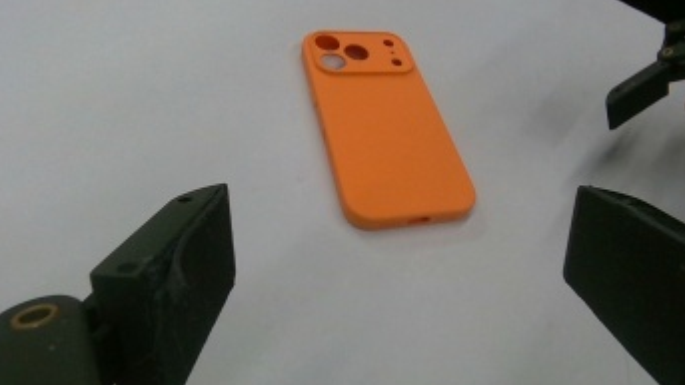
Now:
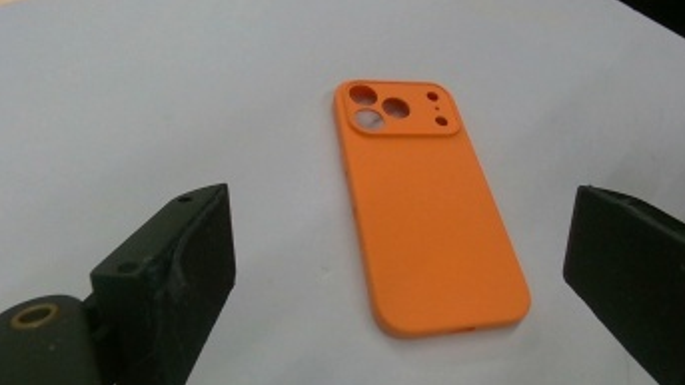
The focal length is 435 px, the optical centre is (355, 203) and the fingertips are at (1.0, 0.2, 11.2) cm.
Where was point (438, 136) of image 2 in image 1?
[394, 74]
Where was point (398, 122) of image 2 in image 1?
[358, 63]
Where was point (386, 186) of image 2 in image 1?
[350, 112]
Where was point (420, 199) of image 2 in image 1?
[380, 122]
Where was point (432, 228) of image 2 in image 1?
[390, 143]
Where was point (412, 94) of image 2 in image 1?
[370, 42]
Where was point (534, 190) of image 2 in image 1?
[479, 117]
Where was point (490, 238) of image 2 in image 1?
[440, 150]
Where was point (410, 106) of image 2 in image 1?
[369, 51]
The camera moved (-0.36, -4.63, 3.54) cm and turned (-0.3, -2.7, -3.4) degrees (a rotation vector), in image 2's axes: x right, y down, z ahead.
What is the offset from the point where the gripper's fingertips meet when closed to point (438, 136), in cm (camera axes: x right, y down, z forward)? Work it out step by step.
In image 1: (394, 74)
Lens distortion: small
Corrected for the turn = (394, 74) rotated by (0.3, 2.7, 3.4) degrees = (423, 74)
Disparity in y = 74 − 136 = -62 px
Pixels from centre = 74 − 203 = -129 px
Depth = (focal length × move down − pixels from centre × move ahead) / disparity = (435 × (-4.63) − (-129) × 3.54) / (-62) = (-2014.05 − (-456.66)) / (-62) = -1557.39 / (-62) = 25.1 cm
Right of the camera = (x − centre x) × depth / focal length = (438 − 355) × 25.1 / 435 = 4.8 cm
Down from the camera = (y − centre y) × depth / focal length = (136 − 203) × 25.1 / 435 = -3.9 cm
Offset = (right, down, depth) − fingertips = (4.8, -3.9, 25.1) − (1.0, 0.2, 11.2) = (3.8, -4.1, 13.9) cm
Would the fingertips close on that exact spot? no
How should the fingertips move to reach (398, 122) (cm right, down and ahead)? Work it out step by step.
In image 1: (358, 63)
Lens distortion: small
Corrected for the turn = (358, 63) rotated by (0.3, 2.7, 3.4) degrees = (387, 61)
Disparity in y = 61 − 122 = -61 px
Pixels from centre = 61 − 203 = -142 px
Depth = (focal length × move down − pixels from centre × move ahead) / disparity = (435 × (-4.63) − (-142) × 3.54) / (-61) = (-2014.05 − (-502.68)) / (-61) = -1511.37 / (-61) = 24.8 cm
Right of the camera = (x − centre x) × depth / focal length = (398 − 355) × 24.8 / 435 = 2.5 cm
Down from the camera = (y − centre y) × depth / focal length = (122 − 203) × 24.8 / 435 = -4.6 cm
Offset = (right, down, depth) − fingertips = (2.5, -4.6, 24.8) − (1.0, 0.2, 11.2) = (1.5, -4.8, 13.6) cm
Would the fingertips close on that exact spot? no
